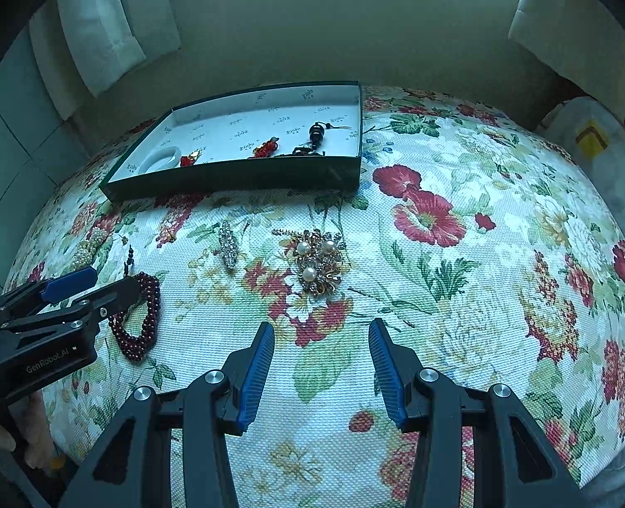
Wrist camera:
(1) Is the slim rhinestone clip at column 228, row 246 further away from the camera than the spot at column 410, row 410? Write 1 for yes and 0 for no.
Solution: 1
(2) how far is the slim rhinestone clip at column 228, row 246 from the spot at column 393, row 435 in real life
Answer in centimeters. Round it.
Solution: approx 17 centimeters
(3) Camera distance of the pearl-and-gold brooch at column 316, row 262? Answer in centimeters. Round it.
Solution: About 16 centimeters.
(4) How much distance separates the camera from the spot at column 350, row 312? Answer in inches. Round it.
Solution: About 6 inches from the camera.
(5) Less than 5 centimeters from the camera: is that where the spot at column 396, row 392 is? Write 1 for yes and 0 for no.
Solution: 0
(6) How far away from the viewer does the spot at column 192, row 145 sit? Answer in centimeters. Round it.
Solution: Estimated at 31 centimeters.
